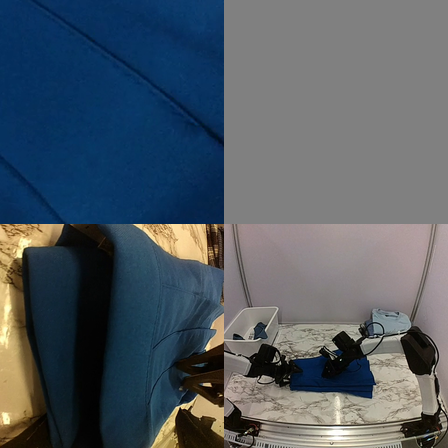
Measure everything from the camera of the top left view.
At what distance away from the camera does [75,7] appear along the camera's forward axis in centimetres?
11.2

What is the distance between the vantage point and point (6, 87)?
12.2cm

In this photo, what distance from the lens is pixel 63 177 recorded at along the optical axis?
0.109 m

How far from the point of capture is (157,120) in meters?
0.097

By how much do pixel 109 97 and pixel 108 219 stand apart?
32mm

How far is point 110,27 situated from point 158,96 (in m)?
0.024

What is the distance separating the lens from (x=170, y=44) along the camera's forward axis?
9.7cm

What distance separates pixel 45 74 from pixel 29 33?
0.050 feet

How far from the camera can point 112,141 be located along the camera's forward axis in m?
0.103

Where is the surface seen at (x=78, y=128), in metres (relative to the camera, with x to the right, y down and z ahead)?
(-0.009, 0.004, 0.108)

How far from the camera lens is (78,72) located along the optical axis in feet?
0.360

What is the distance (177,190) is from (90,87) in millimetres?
36

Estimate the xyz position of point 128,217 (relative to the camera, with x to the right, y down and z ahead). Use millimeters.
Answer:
(4, 26, 98)

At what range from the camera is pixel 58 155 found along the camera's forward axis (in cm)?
11.1

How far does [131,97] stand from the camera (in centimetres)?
10.1

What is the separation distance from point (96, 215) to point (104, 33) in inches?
1.91

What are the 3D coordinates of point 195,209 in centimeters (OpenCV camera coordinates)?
(2.0, 2.2, 9.0)

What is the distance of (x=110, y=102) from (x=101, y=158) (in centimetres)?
1.5
